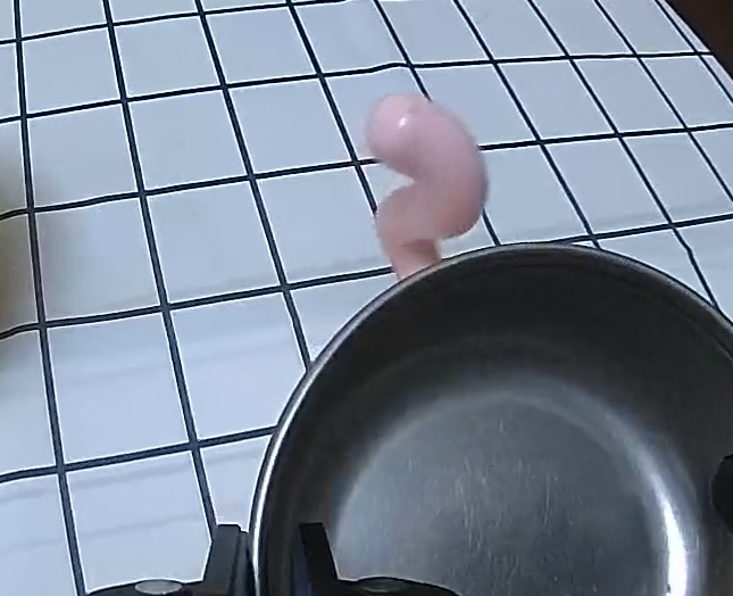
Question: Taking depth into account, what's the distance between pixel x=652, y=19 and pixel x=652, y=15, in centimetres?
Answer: 0.5 centimetres

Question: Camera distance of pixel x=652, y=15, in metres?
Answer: 0.397 metres

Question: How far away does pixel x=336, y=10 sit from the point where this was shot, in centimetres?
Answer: 35.5 centimetres

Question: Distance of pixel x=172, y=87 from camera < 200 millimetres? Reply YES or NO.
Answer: NO

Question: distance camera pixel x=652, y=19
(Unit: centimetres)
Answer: 39.4 centimetres

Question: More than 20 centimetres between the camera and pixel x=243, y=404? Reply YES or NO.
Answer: YES

